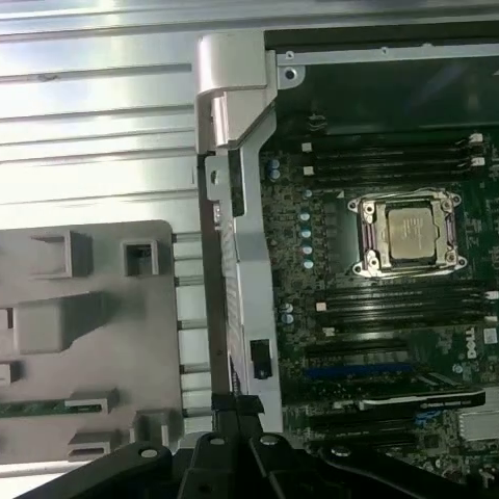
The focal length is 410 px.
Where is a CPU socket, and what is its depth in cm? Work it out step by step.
Pixel: (405, 228)
Opposite edges: (360, 237), (456, 230)
Size in pixels = √((456 − 360)² + (237 − 230)²) = 96 px
Real size ≈ 8.5 cm
Distance from the camera = focal length × real size / size in pixels = 410 × 8.5 / 96 = 36.3 cm
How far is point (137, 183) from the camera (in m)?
0.376
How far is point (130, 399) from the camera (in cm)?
36.2
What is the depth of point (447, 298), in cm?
35.7
